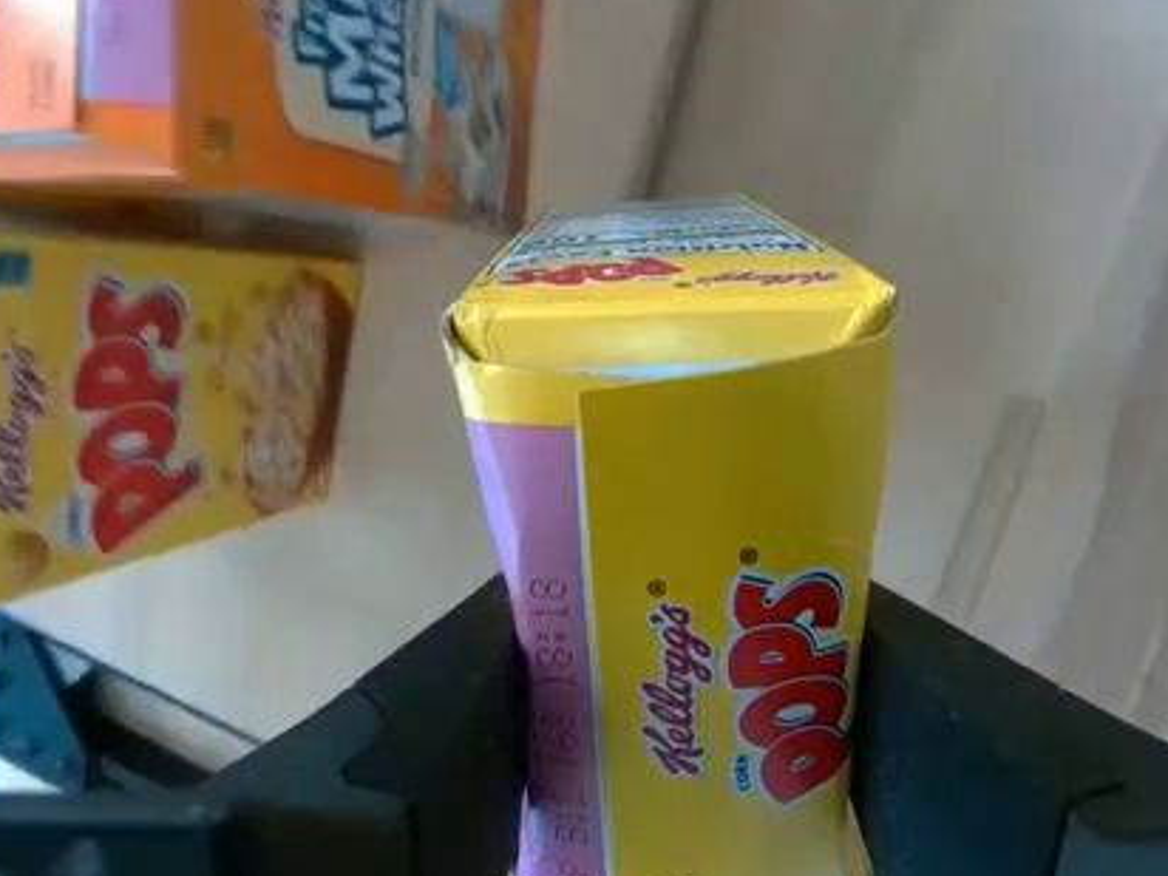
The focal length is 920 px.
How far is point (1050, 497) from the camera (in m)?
0.247
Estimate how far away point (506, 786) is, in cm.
8.3
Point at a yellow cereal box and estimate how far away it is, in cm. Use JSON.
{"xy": [667, 338], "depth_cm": 7.5}
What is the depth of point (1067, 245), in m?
0.239
